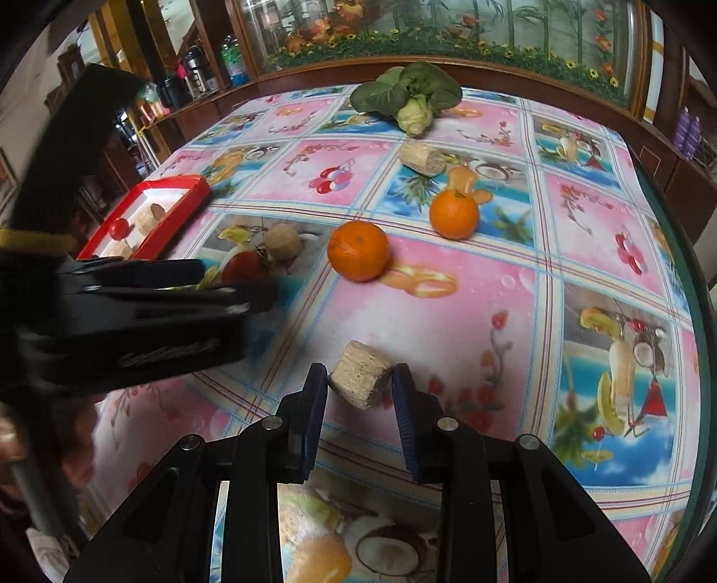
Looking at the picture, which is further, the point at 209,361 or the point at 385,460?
the point at 385,460

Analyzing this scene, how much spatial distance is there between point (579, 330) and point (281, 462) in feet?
0.551

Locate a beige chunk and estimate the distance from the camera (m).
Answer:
[360,379], 0.107 m

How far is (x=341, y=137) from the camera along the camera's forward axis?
29.1 cm

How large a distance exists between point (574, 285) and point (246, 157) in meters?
0.378

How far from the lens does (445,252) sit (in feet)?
0.557

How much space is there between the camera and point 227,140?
375mm

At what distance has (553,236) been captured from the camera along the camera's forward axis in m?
0.165

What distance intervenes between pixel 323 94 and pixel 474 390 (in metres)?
0.496

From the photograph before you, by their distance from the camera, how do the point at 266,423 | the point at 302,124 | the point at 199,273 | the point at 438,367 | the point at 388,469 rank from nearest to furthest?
the point at 266,423, the point at 388,469, the point at 438,367, the point at 199,273, the point at 302,124

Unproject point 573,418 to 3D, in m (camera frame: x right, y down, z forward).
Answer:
(0.114, 0.062, 0.101)

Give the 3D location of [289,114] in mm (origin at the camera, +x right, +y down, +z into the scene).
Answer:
(-112, -310, 378)

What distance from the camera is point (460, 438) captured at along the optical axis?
6.7cm

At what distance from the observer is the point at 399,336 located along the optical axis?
0.145 m

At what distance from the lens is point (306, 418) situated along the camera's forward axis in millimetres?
80

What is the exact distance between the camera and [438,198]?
166 mm

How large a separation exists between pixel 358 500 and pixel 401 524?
2.3 cm

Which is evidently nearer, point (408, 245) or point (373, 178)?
point (408, 245)
